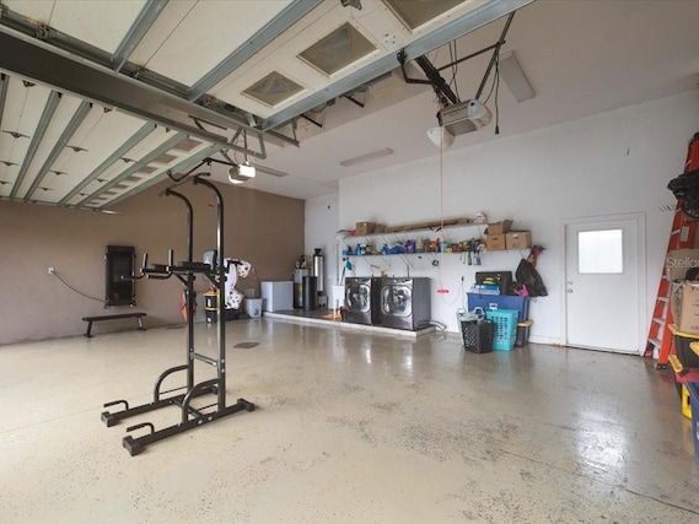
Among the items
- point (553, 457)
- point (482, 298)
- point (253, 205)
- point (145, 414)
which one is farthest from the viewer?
point (253, 205)

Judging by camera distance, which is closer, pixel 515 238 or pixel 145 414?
pixel 145 414

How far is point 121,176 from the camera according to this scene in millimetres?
4075

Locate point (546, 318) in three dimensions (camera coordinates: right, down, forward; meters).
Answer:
(3.02, 0.87, 5.27)

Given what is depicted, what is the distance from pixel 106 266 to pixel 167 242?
1266mm

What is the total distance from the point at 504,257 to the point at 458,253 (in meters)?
0.77

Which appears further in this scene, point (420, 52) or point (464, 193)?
point (464, 193)

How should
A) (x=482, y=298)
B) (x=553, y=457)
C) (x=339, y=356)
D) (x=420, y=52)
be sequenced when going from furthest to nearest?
(x=482, y=298)
(x=339, y=356)
(x=553, y=457)
(x=420, y=52)

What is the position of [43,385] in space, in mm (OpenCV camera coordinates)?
(-3227, 1308, 3360)

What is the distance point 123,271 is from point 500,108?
7.38 m

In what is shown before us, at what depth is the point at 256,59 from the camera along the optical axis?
1.77 meters

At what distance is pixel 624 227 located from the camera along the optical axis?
4.71m

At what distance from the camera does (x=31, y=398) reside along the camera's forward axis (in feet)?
9.96

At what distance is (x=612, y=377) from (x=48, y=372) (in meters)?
6.44

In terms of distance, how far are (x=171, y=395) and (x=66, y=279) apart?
15.1ft

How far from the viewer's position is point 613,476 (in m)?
1.95

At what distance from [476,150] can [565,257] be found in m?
2.34

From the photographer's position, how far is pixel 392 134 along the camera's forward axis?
530cm

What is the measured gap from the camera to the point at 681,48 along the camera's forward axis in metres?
3.46

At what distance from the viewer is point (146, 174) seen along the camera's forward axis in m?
4.13

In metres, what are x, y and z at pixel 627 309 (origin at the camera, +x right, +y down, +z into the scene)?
(3.75, 0.65, 4.67)

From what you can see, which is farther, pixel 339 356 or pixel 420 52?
pixel 339 356

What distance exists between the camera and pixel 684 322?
2.92 meters
